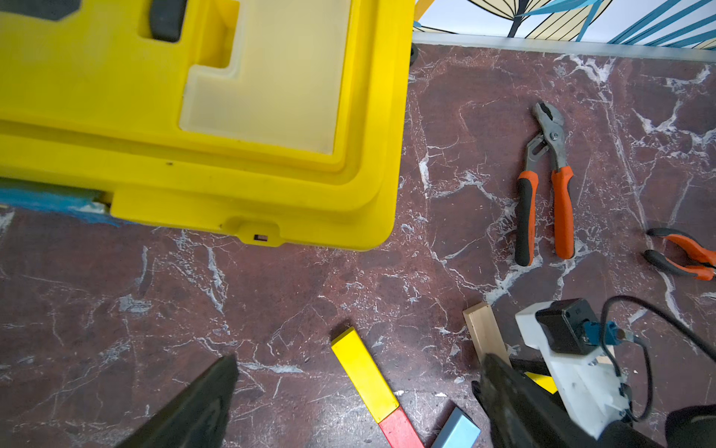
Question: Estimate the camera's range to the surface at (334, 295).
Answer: About 11.2 inches from the camera.

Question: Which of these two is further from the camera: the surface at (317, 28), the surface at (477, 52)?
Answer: It would be the surface at (477, 52).

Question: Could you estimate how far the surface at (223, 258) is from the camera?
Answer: Somewhere near 10.8 inches.

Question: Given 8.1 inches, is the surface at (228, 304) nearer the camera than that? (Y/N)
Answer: N.

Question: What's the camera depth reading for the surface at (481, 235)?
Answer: Roughly 12.4 inches.

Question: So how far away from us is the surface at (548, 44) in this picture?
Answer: The surface at (548, 44) sits about 14.2 inches away.

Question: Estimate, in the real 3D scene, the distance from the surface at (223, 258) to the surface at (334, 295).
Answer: Just about 5.0 inches.

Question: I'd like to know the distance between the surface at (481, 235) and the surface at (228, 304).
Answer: My estimate is 12.0 inches.

